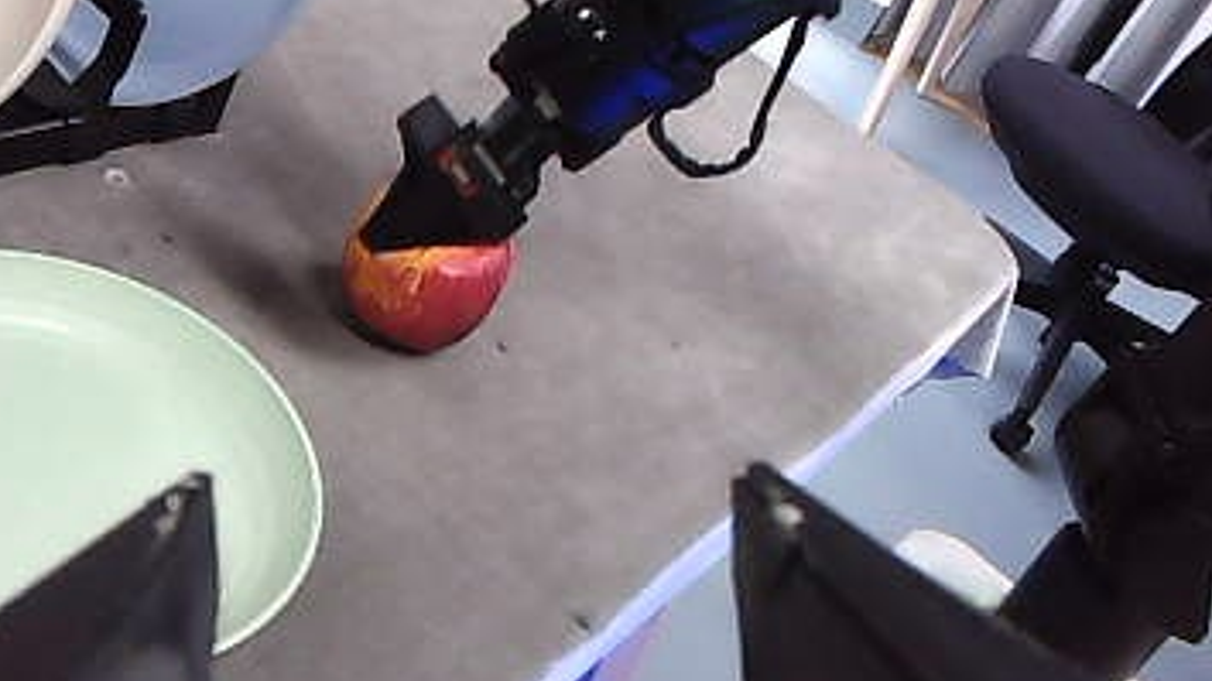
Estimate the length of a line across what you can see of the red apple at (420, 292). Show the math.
Physical size ≈ 6.7 cm
Edges: (344, 285), (494, 299)
Size in pixels = √((494 - 344)² + (299 - 285)²) = 151 px
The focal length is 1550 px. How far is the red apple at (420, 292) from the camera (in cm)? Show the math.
Depth = focal length · physical size / size in pixels = 1550 · 6.7 / 151 = 68.8 cm
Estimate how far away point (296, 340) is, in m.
0.680
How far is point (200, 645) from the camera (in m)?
0.122
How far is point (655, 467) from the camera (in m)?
0.716
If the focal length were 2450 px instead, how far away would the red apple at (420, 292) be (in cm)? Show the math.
Depth = focal length · physical size / size in pixels = 2450 · 6.7 / 151 = 108.7 cm
